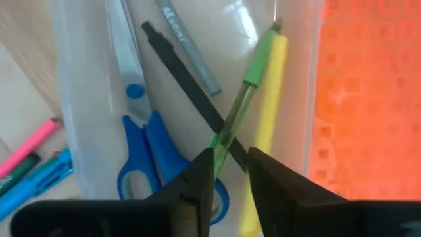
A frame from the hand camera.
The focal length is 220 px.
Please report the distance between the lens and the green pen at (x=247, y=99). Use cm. Maybe 13.1 cm.
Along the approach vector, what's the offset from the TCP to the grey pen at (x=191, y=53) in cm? Close to 4.8 cm.
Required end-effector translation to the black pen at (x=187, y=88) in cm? Should be 2.6 cm to the left, 2.6 cm up and 4.1 cm forward.
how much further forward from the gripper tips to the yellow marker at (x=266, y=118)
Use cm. Approximately 2.5 cm.
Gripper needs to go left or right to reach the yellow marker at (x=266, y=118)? Right, judging by the image.
